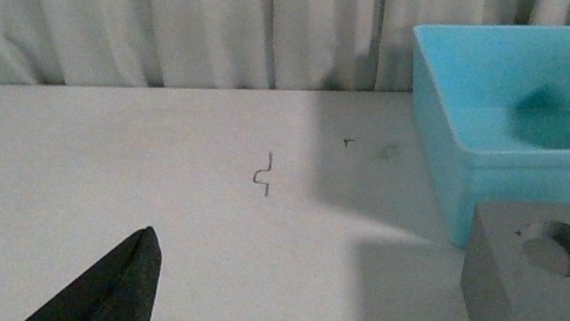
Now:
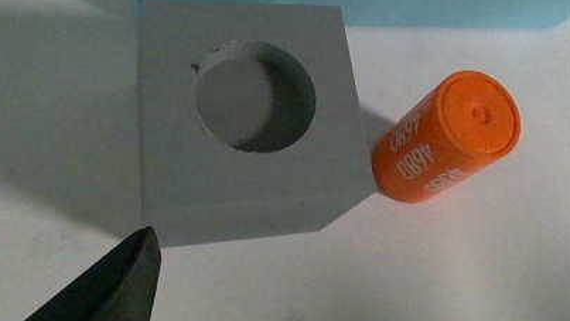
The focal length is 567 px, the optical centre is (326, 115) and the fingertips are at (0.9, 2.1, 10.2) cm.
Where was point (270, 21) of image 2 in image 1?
[558, 210]
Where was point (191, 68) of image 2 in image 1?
[516, 234]
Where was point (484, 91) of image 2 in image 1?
out of view
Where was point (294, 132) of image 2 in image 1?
out of view
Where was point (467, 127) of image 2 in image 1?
out of view
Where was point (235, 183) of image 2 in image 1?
[564, 292]
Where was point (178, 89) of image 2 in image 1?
[511, 244]
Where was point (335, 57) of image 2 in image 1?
out of view
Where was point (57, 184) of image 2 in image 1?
out of view
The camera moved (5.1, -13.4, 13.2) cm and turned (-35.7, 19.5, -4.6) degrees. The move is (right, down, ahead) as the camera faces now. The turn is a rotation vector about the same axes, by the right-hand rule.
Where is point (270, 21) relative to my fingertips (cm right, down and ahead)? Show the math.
In image 1: (558, 210)
Lens distortion: small
Corrected for the turn = (558, 210) rotated by (35.7, -19.5, 4.6) degrees = (365, -149)
Disparity in y = -149 − 21 = -170 px
Pixels from centre = -149 − 115 = -264 px
Depth = (focal length × move down − pixels from centre × move ahead) ÷ disparity = (567 × (-13.4) − (-264) × 13.2) ÷ (-170) = (-7597.8 − (-3484.8)) ÷ (-170) = -4113 ÷ (-170) = 24.2 cm
Right of the camera = (x − centre x) × depth ÷ focal length = (270 − 326) × 24.2 ÷ 567 = -2.4 cm
Down from the camera = (y − centre y) × depth ÷ focal length = (21 − 115) × 24.2 ÷ 567 = -4.0 cm
From the fingertips = (right, down, depth) − fingertips = (-2.4, -4.0, 24.2) − (0.9, 2.1, 10.2) = (-3.3, -6.1, 14.0) cm
Between the fingers? no
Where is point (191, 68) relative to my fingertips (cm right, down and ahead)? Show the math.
In image 1: (516, 234)
Lens distortion: small
Corrected for the turn = (516, 234) rotated by (35.7, -19.5, 4.6) degrees = (321, -128)
Disparity in y = -128 − 68 = -196 px
Pixels from centre = -128 − 115 = -243 px
Depth = (focal length × move down − pixels from centre × move ahead) ÷ disparity = (567 × (-13.4) − (-243) × 13.2) ÷ (-196) = (-7597.8 − (-3207.6)) ÷ (-196) = -4390.2 ÷ (-196) = 22.4 cm
Right of the camera = (x − centre x) × depth ÷ focal length = (191 − 326) × 22.4 ÷ 567 = -5.3 cm
Down from the camera = (y − centre y) × depth ÷ focal length = (68 − 115) × 22.4 ÷ 567 = -1.9 cm
From the fingertips = (right, down, depth) − fingertips = (-5.3, -1.9, 22.4) − (0.9, 2.1, 10.2) = (-6.2, -4.0, 12.2) cm
Between the fingers? no
